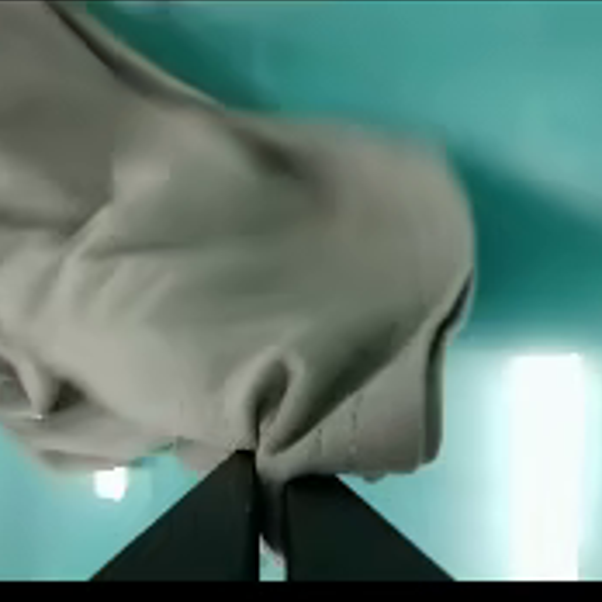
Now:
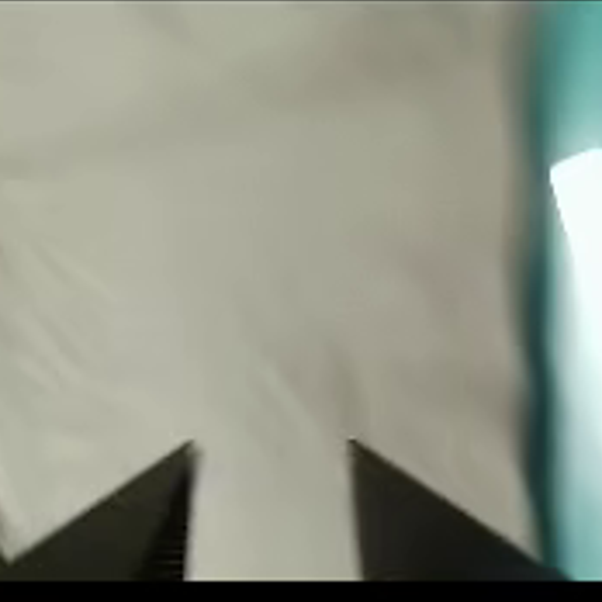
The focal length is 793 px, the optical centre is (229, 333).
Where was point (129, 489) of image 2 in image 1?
on the gripper
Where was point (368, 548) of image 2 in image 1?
on the gripper
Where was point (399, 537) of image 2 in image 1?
on the gripper
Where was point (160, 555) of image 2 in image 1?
on the gripper
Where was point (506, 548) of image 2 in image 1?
on the gripper
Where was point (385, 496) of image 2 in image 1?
on the gripper
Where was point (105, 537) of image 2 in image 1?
on the gripper
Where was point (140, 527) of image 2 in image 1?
on the gripper
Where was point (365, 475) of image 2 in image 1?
on the gripper
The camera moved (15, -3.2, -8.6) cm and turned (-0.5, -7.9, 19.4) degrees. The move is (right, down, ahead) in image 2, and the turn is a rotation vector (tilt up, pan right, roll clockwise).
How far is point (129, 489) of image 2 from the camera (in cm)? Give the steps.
Match in image 1: it moves with the camera, so can't triangulate
Estimated depth ≈ 16.5 cm
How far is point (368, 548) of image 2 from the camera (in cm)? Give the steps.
Match in image 1: it moves with the camera, so can't triangulate
Estimated depth ≈ 17.3 cm
